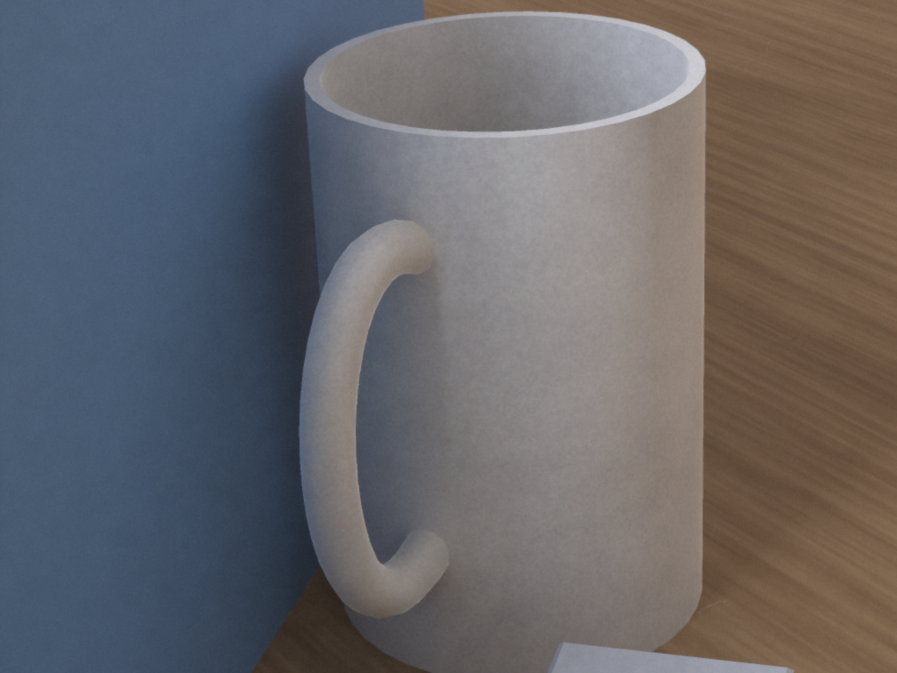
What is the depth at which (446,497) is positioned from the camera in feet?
1.36

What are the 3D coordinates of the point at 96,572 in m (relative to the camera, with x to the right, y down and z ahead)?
(-0.059, 0.039, 0.360)

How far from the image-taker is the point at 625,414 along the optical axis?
40.9 centimetres

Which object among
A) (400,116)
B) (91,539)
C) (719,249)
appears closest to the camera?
(91,539)

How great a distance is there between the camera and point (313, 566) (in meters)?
0.47

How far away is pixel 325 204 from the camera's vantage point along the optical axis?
1.342 ft

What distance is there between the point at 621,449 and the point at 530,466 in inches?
0.72

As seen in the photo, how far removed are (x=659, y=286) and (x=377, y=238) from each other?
0.06 m

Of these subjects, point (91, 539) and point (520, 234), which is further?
point (520, 234)

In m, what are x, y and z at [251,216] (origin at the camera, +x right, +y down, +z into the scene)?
(-0.038, -0.023, 0.416)

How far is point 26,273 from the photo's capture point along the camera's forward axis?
1.072 ft

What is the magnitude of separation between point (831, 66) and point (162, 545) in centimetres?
44.9

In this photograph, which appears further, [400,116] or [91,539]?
[400,116]

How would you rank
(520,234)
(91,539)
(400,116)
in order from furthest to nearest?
1. (400,116)
2. (520,234)
3. (91,539)

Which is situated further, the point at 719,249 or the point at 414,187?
the point at 719,249

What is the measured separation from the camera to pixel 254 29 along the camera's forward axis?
41.0 centimetres

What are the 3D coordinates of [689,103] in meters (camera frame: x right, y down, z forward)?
(0.045, -0.043, 0.398)

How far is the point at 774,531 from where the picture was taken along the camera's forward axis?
0.48 m

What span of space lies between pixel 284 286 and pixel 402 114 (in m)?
0.04

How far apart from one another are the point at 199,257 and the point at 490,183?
0.181 ft

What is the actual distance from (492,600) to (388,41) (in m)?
0.12

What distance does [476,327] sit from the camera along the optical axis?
0.40 m

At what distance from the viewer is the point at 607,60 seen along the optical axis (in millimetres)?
443
